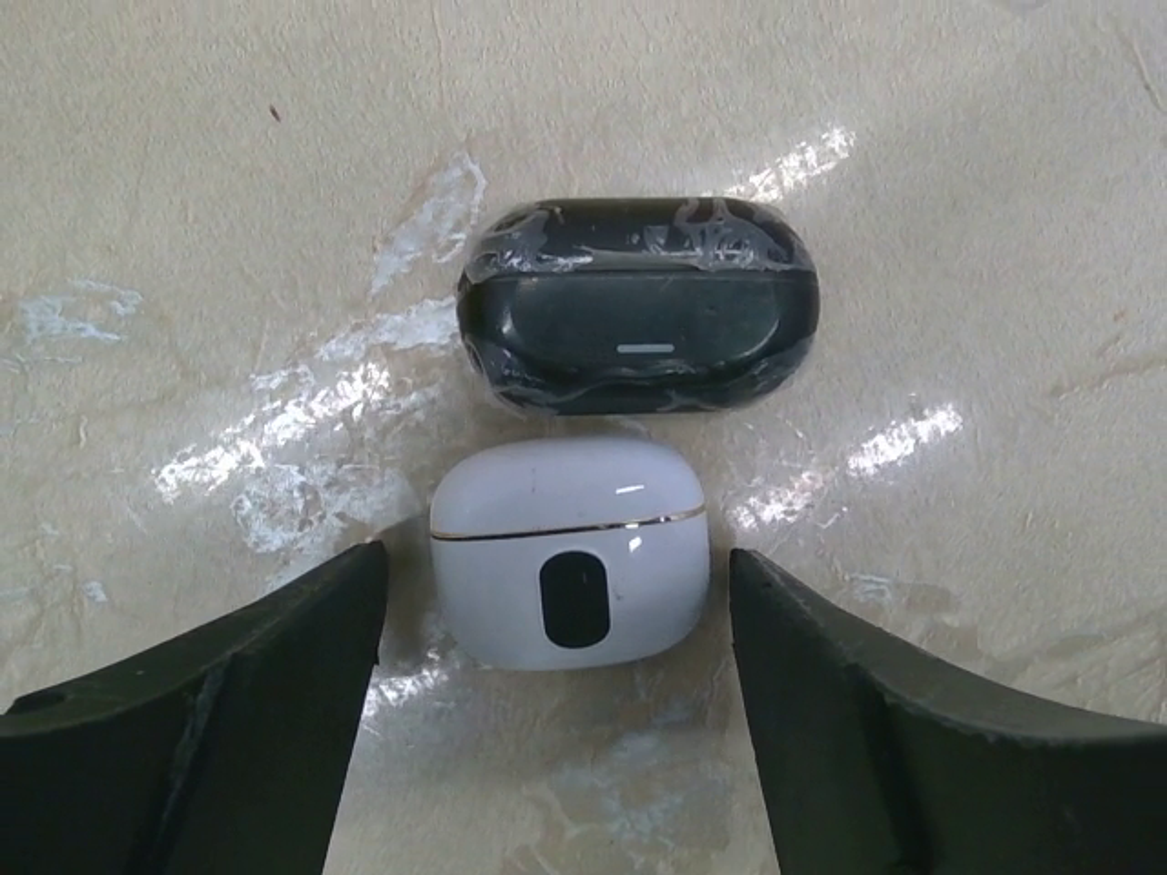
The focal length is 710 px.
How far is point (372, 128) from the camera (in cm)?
14.0
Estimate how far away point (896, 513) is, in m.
0.15
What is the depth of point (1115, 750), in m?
0.04
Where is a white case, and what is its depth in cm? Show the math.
Location: (569, 520)
Opposite edges: (434, 562), (708, 544)
Size in the image = sqrt((708 - 434)^2 + (562 - 544)^2) = 275 px
Physical size: about 5.2 cm
Distance = focal length * physical size / size in the image = 710 * 5.2 / 275 = 13.4 cm
